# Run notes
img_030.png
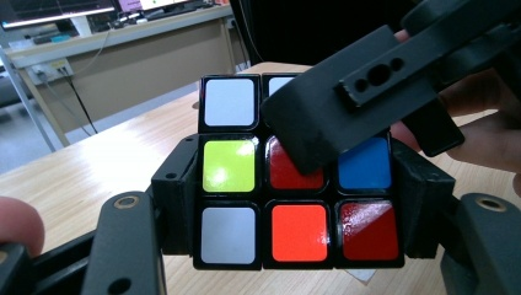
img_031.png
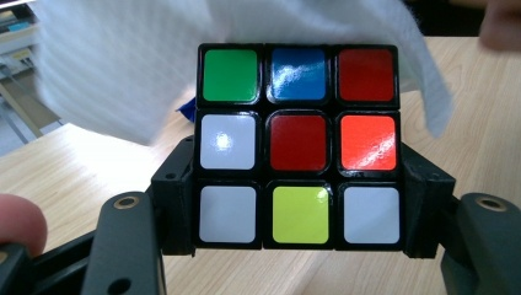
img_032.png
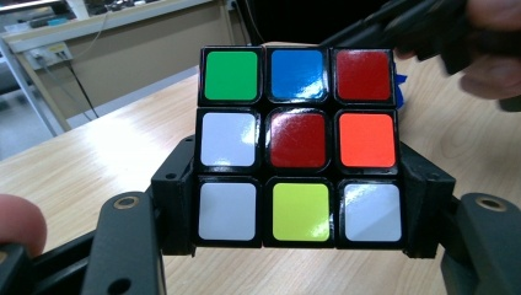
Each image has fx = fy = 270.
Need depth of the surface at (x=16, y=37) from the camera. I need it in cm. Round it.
About 113 centimetres.
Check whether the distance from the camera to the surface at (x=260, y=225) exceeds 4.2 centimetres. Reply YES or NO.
YES.
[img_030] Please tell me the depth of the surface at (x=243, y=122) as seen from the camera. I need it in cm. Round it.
About 9 centimetres.
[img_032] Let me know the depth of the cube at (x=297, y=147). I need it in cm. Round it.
About 8 centimetres.
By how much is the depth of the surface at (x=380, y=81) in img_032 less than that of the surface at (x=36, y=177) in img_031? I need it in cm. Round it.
24 centimetres.
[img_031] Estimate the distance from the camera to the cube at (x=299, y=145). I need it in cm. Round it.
About 8 centimetres.
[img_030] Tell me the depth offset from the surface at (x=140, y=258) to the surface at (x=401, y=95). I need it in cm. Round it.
About 3 centimetres.
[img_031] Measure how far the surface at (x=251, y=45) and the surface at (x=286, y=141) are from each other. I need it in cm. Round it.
About 3 centimetres.
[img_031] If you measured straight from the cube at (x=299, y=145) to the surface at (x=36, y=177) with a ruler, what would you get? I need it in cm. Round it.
About 37 centimetres.
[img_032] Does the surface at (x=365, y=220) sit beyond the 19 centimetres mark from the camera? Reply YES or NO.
NO.
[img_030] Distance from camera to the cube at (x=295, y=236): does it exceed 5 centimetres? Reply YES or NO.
YES.
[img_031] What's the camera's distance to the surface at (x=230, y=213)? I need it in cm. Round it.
About 8 centimetres.
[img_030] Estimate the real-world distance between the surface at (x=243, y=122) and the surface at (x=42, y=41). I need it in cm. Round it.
About 167 centimetres.
